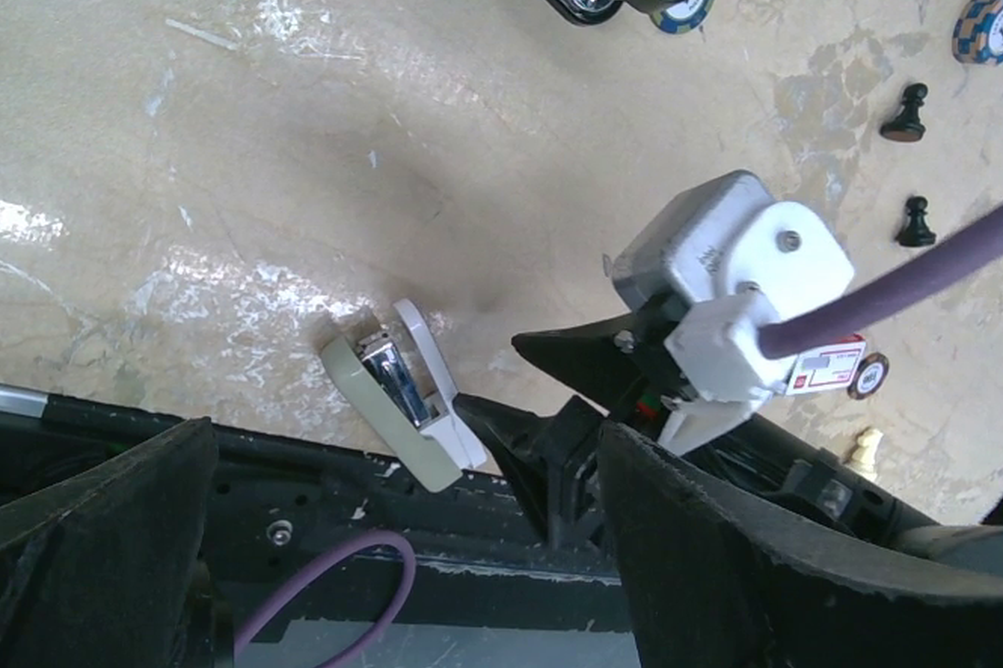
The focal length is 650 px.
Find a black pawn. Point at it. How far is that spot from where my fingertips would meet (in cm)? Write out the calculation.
Where the fingertips would meet: pixel (406, 433), depth ≈ 14.8 cm
Black pawn: pixel (904, 128), depth ≈ 38.4 cm
Ahead = object depth - fingertip depth = 38.4 - 14.8 = 23.6 cm
Right of the fingertips ≈ 28.5 cm
Down from the fingertips ≈ -14.3 cm
Distance = √(ahead² + right² + down²) = √(23.6² + 28.5² + (-14.3)²) = 39.7 cm
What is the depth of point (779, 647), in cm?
7.1
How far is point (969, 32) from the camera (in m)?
0.378
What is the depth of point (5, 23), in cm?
21.7
